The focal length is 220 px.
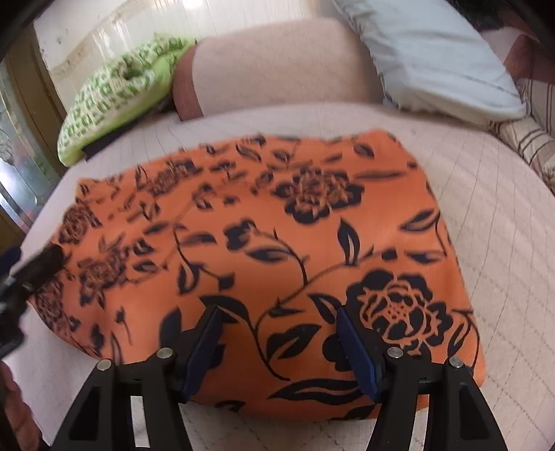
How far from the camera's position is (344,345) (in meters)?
0.09

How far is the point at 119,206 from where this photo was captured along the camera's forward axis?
0.743ft

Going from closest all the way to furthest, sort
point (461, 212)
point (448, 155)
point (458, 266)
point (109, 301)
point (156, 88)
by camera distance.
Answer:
point (458, 266), point (109, 301), point (461, 212), point (448, 155), point (156, 88)

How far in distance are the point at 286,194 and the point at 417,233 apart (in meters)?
0.11

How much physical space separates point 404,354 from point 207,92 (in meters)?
0.57

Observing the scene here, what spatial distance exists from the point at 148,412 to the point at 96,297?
151 mm

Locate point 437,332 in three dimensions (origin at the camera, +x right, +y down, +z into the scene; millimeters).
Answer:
(84, 53, 85)

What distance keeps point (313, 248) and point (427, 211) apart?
8.6 cm

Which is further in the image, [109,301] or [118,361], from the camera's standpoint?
[109,301]

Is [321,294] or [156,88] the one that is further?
[156,88]

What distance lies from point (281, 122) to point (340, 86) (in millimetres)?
189

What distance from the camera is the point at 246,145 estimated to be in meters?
0.25

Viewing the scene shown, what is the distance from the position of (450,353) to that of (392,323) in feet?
0.13

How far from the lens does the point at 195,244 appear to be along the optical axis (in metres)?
0.16

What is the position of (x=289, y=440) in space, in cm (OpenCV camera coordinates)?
(0.7, 12.1, 8.3)

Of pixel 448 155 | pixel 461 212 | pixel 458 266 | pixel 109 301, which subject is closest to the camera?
pixel 458 266

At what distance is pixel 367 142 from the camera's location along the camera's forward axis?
216 mm

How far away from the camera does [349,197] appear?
0.17m

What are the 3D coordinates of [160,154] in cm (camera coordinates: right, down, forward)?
(-21.3, -13.6, 35.8)

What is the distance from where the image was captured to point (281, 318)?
11.8cm

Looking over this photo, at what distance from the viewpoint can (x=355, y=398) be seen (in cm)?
7.9

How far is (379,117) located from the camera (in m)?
0.32

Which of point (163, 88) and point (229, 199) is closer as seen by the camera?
point (229, 199)
